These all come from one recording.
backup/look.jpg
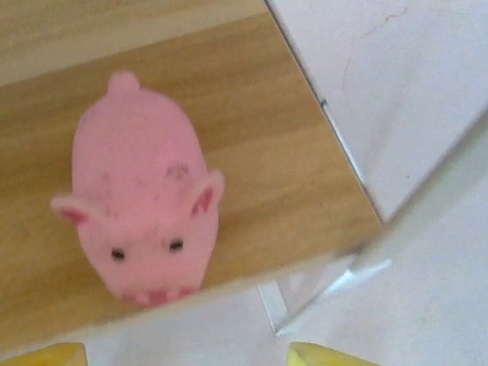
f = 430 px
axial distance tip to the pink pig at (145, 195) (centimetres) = 1.0
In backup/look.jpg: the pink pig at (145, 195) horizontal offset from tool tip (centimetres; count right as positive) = -0.9
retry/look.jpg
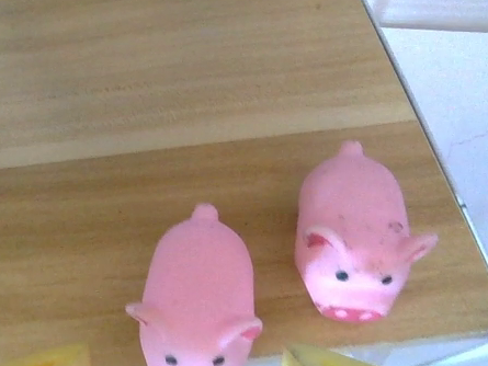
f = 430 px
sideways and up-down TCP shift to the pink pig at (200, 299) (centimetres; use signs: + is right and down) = [0.3, -0.5]
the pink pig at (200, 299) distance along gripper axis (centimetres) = 1.7
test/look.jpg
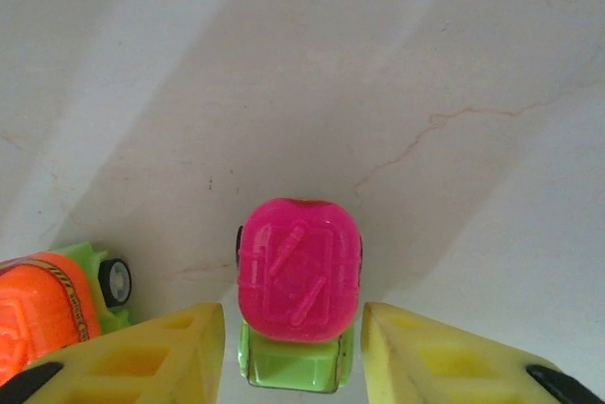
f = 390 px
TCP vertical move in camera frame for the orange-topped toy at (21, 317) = up
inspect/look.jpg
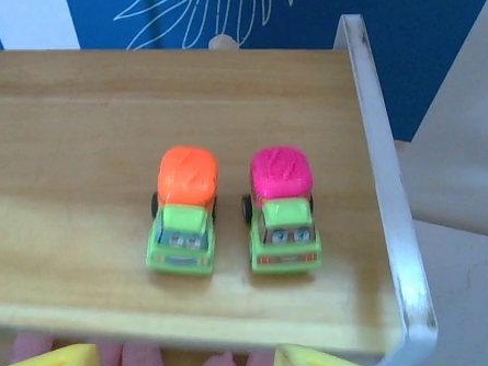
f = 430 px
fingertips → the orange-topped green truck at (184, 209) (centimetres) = 9.1
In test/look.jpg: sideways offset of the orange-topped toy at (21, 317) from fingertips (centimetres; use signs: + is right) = -5.5
